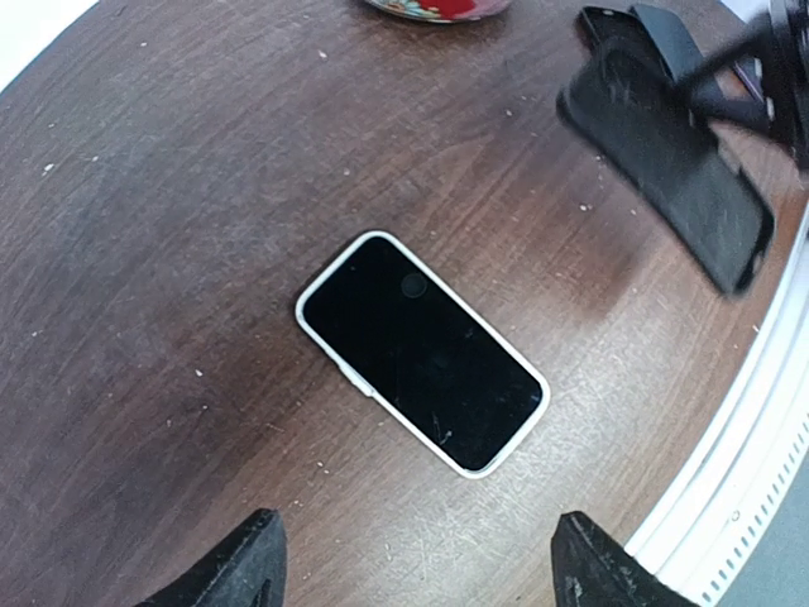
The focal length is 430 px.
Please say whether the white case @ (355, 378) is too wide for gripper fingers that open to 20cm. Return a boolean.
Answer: False
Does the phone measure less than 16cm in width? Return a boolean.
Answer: True
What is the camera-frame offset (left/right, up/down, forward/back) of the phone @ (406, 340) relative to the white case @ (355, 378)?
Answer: 2.9cm to the right, 2.1cm up and 0.5cm forward
